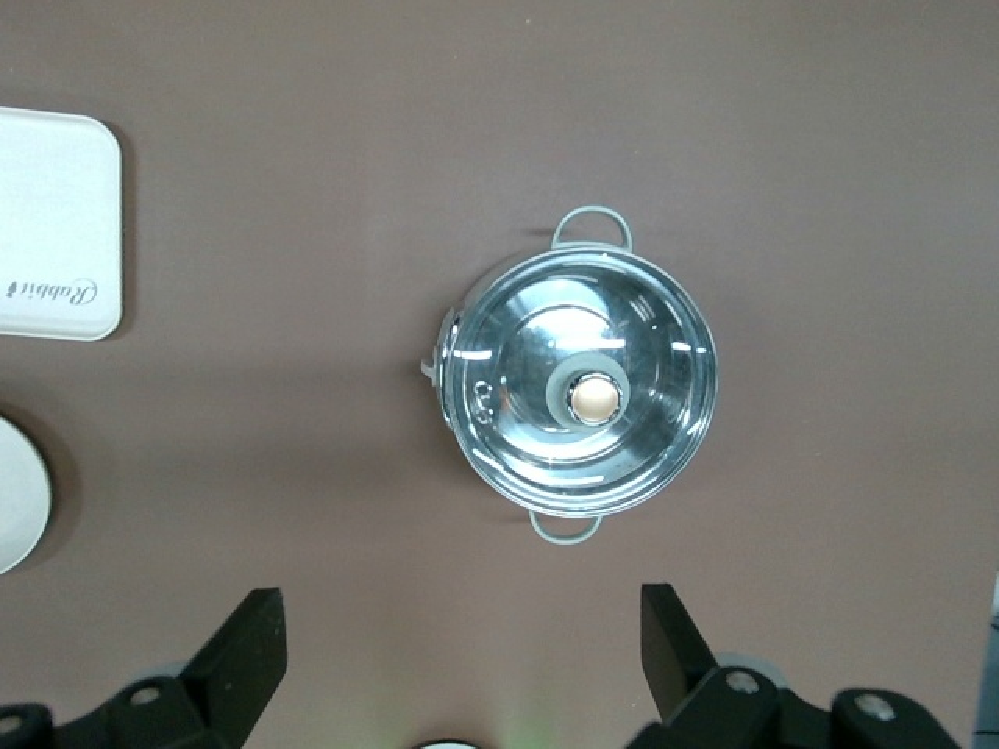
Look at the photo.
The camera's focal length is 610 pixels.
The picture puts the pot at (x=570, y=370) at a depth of forty-nine centimetres.
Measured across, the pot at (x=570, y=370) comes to twenty-four centimetres.
